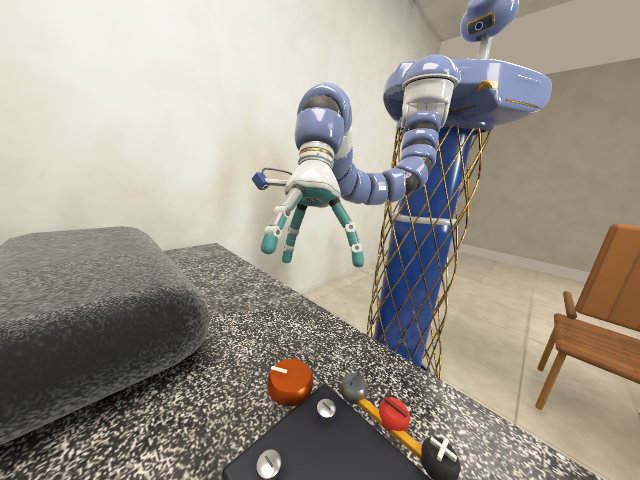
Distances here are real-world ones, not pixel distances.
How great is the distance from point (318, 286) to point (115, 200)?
7.039 ft

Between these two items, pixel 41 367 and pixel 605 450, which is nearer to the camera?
pixel 41 367

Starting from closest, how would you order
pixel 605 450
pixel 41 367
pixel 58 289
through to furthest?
pixel 41 367 < pixel 58 289 < pixel 605 450

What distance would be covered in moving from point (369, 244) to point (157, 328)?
3296mm

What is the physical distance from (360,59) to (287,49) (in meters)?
1.021

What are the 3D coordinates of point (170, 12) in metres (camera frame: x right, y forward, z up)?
(-0.864, 1.309, 1.315)

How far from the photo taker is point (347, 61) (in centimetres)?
234.8

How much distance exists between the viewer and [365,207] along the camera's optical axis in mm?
3250

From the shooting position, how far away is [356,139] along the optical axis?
2.748 metres

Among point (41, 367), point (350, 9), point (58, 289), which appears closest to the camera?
point (41, 367)

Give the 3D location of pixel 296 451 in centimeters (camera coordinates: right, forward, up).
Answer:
(-3.6, 35.1, -32.8)

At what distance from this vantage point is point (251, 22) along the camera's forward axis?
162.2 cm

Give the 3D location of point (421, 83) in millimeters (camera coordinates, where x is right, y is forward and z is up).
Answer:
(350, 782, 540)

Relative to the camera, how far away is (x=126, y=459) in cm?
40.5

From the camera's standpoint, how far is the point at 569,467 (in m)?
0.446

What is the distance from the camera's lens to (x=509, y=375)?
1.759m

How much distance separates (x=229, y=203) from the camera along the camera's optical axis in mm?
1827

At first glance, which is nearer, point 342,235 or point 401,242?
point 401,242

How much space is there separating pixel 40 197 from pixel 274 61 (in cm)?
173.1

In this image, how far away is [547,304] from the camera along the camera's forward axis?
9.656ft

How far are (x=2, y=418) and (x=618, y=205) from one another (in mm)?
6877

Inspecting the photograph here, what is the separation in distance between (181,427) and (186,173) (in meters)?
1.525

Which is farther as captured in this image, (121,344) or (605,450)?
(605,450)
